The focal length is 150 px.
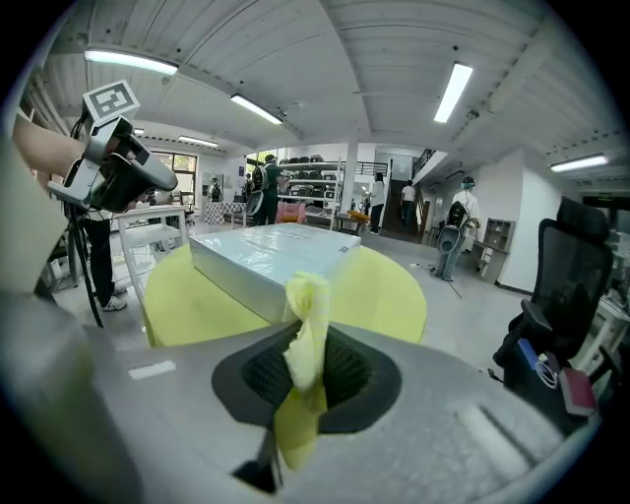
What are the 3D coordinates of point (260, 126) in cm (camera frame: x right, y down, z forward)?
(-130.8, -312.4, 306.4)

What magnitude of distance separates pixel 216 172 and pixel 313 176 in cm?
409.6

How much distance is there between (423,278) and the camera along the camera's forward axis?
2015 millimetres

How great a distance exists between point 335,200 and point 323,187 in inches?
25.08

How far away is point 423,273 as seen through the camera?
86.07 inches

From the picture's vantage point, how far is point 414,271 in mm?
2244

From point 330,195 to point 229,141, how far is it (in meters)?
3.46

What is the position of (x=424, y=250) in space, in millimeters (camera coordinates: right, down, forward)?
(2664, 54, 2996)

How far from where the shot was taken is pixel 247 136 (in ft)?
11.78

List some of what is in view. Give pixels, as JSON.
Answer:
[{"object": "yellow cloth", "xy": [305, 314]}]

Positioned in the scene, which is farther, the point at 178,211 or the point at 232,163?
the point at 232,163

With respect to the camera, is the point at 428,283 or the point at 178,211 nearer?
the point at 178,211

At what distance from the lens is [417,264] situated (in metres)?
2.53

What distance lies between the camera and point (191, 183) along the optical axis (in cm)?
442.5

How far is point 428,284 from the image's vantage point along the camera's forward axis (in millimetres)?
1818

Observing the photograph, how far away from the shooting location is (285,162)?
3704mm

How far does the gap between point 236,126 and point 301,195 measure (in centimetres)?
256.7

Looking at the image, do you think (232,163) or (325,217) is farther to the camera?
(232,163)
